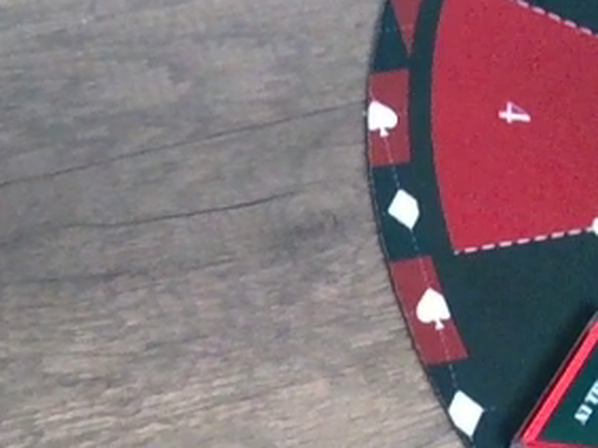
<question>Looking at this photo, what's the depth of the spot at pixel x=339, y=328?</question>
<answer>317 mm</answer>
<question>Estimate the camera's range to the spot at pixel x=497, y=41.</question>
<answer>381 mm</answer>
<question>Give the depth of the spot at pixel x=556, y=5 relative to the camera.</question>
<answer>394 mm</answer>
<question>Guess how far the spot at pixel x=125, y=275 is from the lens.</question>
<answer>313 mm</answer>
<question>Please estimate how far the spot at pixel x=556, y=5 lies from the spot at pixel x=227, y=392.</question>
<answer>233 mm</answer>
<question>How far would I have to move to get from the spot at pixel x=125, y=275 to the spot at pixel x=556, y=315 in a straight line?</question>
<answer>169 mm</answer>
<question>If I'm looking through this camera, how far away is the spot at pixel x=556, y=315?</question>
<answer>332 mm</answer>
